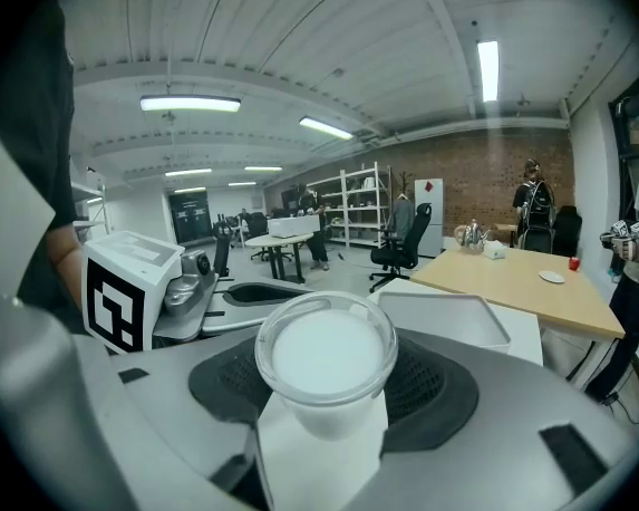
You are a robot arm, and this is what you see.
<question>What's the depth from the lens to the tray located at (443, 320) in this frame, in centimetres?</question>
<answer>approximately 42.1 cm</answer>
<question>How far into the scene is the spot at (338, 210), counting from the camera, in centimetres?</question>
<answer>approximately 434.8 cm</answer>
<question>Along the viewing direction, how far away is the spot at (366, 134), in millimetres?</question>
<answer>approximately 3262 mm</answer>
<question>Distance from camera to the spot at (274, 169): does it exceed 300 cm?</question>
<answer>yes</answer>
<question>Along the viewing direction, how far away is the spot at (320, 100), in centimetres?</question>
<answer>approximately 196.2 cm</answer>
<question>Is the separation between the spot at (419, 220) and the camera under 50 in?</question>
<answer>no</answer>
